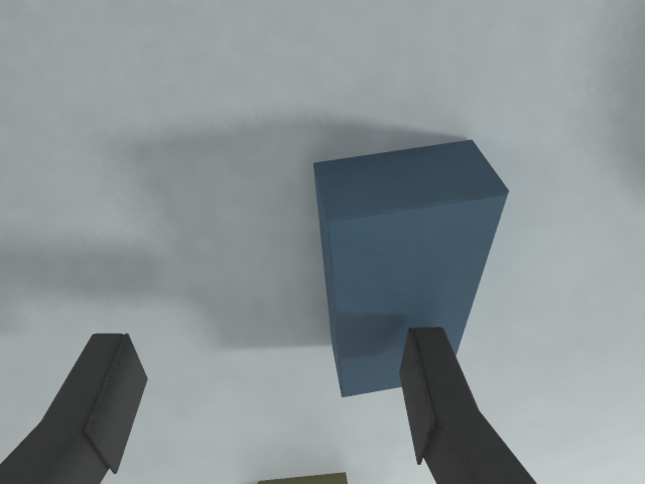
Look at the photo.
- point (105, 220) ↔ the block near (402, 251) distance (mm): 67
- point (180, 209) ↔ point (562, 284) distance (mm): 126
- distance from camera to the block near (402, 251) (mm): 90
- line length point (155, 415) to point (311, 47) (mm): 154
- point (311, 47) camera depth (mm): 76
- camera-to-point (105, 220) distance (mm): 97
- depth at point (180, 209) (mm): 98
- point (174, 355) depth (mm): 140
